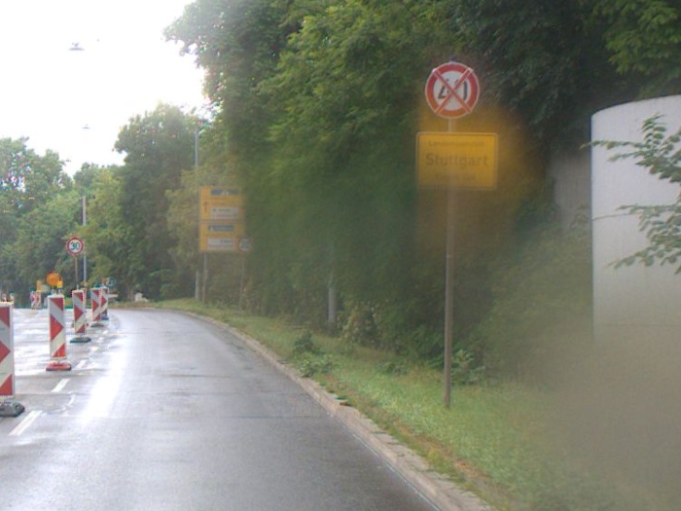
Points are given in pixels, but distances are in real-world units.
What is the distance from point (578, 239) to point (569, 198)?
7.15ft

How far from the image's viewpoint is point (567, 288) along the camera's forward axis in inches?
986

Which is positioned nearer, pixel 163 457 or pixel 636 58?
pixel 163 457

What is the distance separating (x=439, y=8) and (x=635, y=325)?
10.5 m

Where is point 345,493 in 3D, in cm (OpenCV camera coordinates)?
(3, 167, 1158)

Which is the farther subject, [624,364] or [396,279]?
[396,279]

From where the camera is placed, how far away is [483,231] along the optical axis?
3060 cm

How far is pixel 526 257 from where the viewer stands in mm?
27690

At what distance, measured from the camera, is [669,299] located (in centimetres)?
2215

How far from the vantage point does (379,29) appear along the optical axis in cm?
2956

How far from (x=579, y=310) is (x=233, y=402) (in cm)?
727

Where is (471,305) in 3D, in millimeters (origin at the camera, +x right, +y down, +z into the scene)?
(2406, 884, 29431)

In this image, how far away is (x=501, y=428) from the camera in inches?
557

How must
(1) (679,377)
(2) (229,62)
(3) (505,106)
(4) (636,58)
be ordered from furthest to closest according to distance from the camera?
(2) (229,62) > (3) (505,106) > (4) (636,58) > (1) (679,377)

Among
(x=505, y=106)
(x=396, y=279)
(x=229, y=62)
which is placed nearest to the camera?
(x=505, y=106)

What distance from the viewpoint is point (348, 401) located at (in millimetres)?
18272

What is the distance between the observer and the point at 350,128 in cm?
2960

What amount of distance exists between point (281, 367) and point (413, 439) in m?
12.7

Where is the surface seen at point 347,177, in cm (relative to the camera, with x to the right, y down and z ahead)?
(13, -141, 2988)

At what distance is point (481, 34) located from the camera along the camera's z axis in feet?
103

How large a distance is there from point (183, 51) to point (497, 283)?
133 ft

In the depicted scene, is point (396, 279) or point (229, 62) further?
point (229, 62)

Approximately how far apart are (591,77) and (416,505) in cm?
1705
